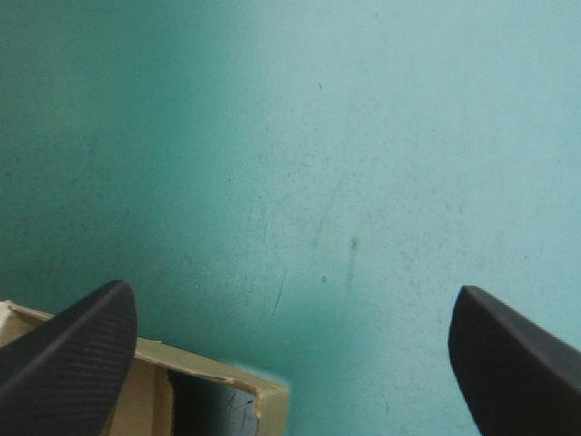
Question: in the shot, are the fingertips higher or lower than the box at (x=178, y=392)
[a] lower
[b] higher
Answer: [b] higher

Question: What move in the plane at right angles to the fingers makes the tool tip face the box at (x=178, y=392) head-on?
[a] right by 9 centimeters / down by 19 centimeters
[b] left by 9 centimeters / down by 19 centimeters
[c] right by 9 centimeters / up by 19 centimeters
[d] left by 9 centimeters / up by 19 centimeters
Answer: [b] left by 9 centimeters / down by 19 centimeters

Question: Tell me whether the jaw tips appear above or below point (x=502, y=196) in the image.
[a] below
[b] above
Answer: [a] below

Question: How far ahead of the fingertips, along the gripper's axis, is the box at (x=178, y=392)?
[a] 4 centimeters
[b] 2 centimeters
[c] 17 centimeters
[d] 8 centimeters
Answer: [c] 17 centimeters

